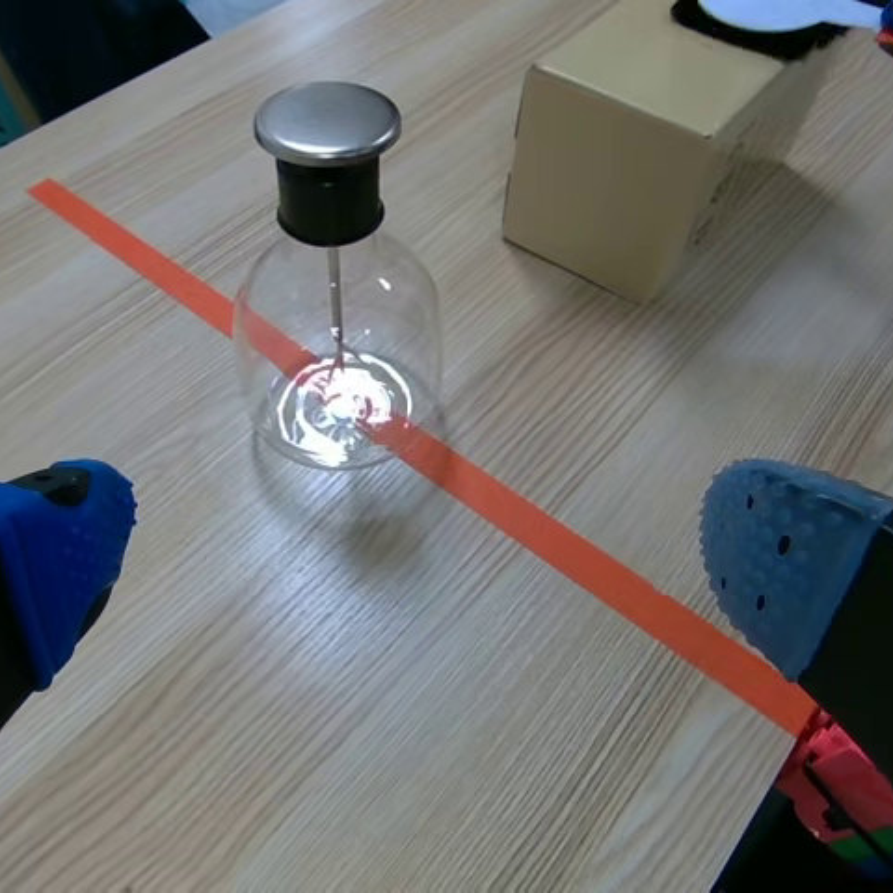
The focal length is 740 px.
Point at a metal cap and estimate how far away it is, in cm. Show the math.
Position in the image: (328, 121)
Edge pixels: (255, 124), (400, 124)
Size in pixels = 400 - 255 = 145 px
Actual size ≈ 4.8 cm
Distance = focal length × actual size / size in pixels = 740 × 4.8 / 145 = 24.5 cm
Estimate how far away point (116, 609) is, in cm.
31.2
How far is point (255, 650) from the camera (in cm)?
29.8
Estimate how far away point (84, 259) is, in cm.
44.4
